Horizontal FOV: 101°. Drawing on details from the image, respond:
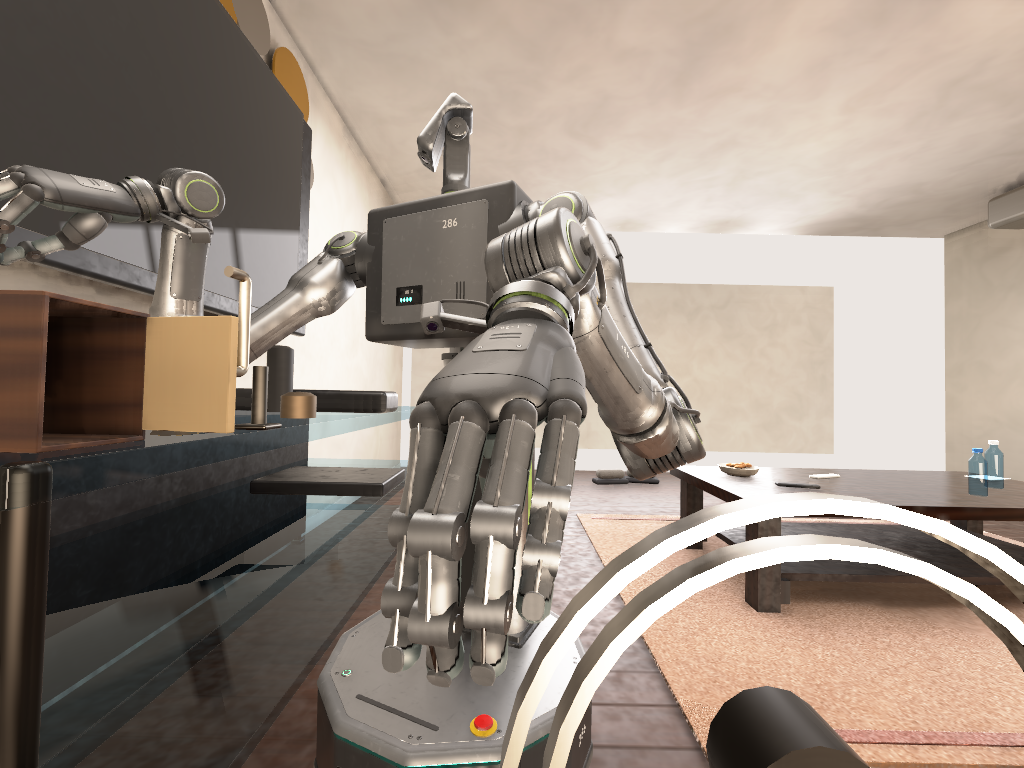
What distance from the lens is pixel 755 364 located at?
22.453 feet

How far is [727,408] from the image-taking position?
22.393 ft

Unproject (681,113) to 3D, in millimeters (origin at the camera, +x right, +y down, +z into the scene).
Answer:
(1109, -1770, 2780)

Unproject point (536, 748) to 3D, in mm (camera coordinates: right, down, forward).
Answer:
(42, 627, 731)

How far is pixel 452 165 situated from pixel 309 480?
3.926 ft

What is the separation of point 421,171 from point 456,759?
3813 mm

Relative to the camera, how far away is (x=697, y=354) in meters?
6.849

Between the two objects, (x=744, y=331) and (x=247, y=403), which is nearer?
(x=247, y=403)

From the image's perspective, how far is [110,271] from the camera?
1114 mm

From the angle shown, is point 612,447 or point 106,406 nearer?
point 106,406

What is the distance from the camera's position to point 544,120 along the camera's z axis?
9.448 feet

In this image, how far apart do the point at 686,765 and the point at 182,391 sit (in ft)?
4.162

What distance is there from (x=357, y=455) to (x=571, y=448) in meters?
3.409

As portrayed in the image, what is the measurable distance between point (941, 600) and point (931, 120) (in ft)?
9.822

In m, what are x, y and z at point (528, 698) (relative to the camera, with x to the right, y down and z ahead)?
(0.011, 0.208, 0.281)

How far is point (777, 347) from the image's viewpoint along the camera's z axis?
6.851m

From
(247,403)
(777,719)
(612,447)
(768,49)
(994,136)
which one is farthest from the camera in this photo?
(612,447)

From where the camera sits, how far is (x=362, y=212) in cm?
333.3

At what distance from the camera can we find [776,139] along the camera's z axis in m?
3.036

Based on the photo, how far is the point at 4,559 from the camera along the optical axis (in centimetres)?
39.5

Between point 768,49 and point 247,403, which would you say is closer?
point 247,403

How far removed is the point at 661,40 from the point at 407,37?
4.359 ft

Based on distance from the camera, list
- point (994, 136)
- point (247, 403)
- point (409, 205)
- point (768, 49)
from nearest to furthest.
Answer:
point (409, 205)
point (247, 403)
point (768, 49)
point (994, 136)
